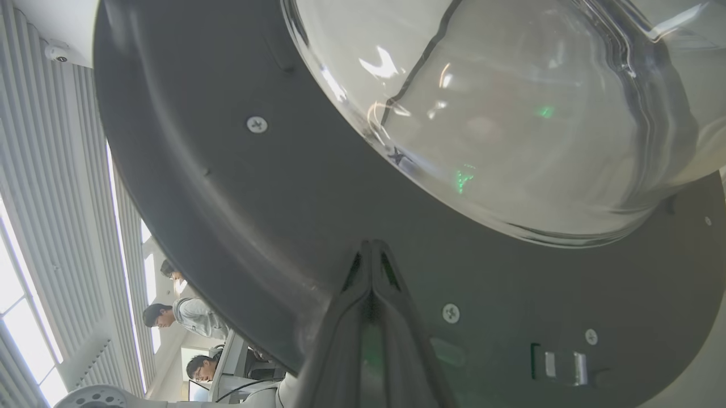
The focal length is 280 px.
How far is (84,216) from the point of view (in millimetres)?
2113

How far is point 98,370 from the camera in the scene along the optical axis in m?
2.283

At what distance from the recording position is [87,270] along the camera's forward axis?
2.157 meters

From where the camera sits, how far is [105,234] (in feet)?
7.592

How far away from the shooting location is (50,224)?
184.3 cm

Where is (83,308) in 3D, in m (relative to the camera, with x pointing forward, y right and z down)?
(2.131, -2.225, 0.831)

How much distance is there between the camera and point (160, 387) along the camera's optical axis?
308.3 centimetres

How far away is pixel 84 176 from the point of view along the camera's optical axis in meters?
2.093

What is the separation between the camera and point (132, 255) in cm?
262.0

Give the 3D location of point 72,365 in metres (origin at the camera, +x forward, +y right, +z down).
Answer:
(2.036, -2.257, 1.258)

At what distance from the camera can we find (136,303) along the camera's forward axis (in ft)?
8.833

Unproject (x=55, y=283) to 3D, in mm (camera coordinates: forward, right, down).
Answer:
(1904, -2211, 565)
